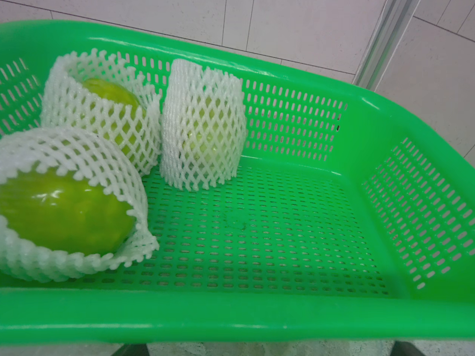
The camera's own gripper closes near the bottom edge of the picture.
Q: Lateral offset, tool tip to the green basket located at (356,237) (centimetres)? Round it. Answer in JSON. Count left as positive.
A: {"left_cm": -9}
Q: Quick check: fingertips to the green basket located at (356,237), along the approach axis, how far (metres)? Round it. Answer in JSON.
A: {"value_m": 0.15}
